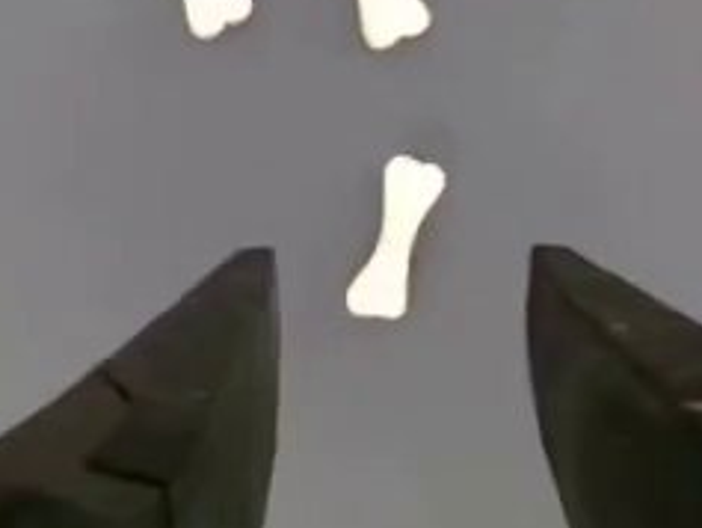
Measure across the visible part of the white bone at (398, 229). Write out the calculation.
Physical span ~ 2.5 cm
Opposite edges: (371, 318), (419, 162)
Span in pixels = sqrt((419 - 371)**2 + (318 - 162)**2) = 163 px
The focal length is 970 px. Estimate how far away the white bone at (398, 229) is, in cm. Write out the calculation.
Depth = focal length * physical span / span in pixels = 970 * 2.5 / 163 = 14.9 cm
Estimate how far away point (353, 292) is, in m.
0.147
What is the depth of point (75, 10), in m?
0.139
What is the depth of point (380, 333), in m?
0.149
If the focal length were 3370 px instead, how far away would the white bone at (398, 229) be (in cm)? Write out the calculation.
Depth = focal length * physical span / span in pixels = 3370 * 2.5 / 163 = 51.7 cm
